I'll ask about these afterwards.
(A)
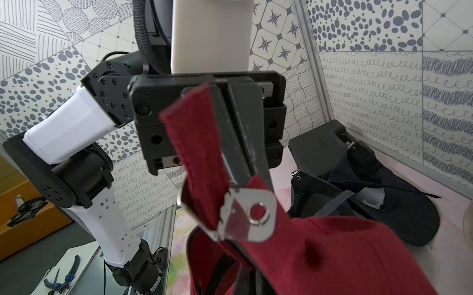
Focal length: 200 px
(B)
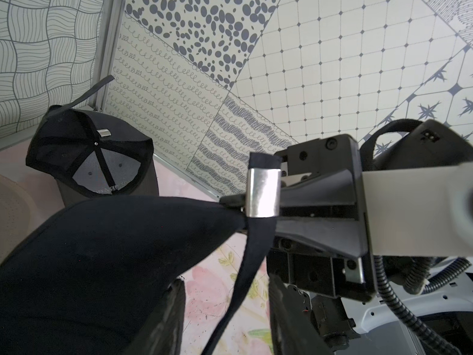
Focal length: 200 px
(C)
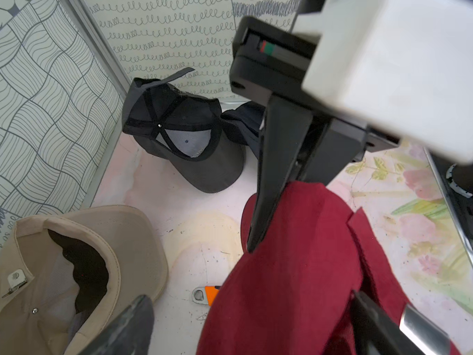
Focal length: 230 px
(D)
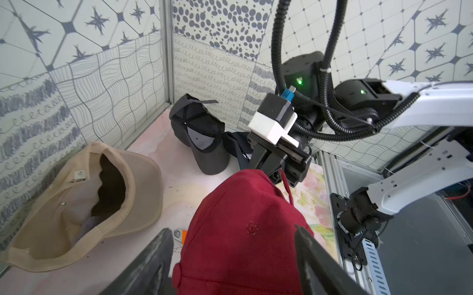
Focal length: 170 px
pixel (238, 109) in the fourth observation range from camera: 741 millimetres
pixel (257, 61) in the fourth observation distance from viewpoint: 593 millimetres
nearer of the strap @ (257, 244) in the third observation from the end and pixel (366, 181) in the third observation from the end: the strap @ (257, 244) in the third observation from the end
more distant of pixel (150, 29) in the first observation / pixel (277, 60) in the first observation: pixel (277, 60) in the first observation
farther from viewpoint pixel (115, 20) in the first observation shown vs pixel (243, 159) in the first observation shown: pixel (115, 20) in the first observation shown
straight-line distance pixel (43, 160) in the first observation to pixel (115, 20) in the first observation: 466 millimetres
